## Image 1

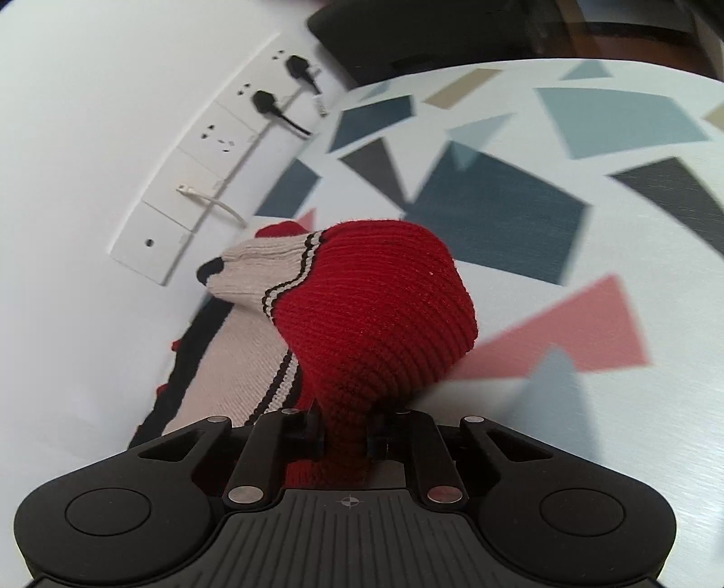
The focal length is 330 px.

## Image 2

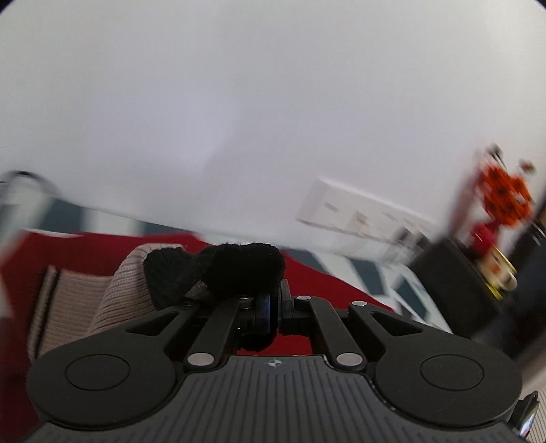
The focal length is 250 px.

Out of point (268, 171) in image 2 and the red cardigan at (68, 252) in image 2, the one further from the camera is point (268, 171) in image 2.
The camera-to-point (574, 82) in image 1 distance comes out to 7.5 in.
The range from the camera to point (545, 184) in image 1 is 7.2 in.
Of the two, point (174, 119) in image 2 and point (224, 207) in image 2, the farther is point (224, 207) in image 2.
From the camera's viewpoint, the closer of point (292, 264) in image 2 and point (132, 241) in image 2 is point (132, 241) in image 2.
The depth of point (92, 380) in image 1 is 15.4 in.
